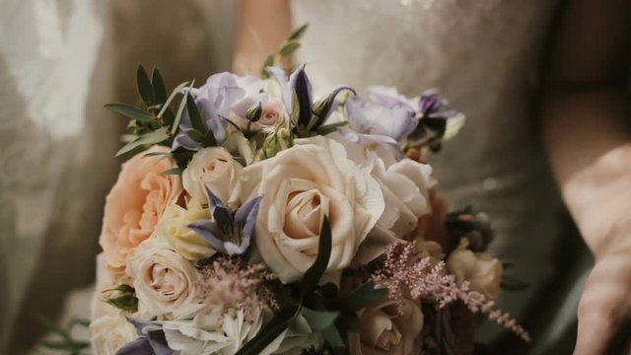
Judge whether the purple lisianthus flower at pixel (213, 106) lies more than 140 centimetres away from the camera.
Nope

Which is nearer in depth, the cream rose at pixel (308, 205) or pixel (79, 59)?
The cream rose at pixel (308, 205)

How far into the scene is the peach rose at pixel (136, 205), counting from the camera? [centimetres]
59.4 centimetres

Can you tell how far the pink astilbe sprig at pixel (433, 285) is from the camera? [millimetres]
528 millimetres

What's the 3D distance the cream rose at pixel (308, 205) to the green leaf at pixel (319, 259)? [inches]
1.1 inches

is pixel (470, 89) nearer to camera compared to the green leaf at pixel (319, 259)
Nope

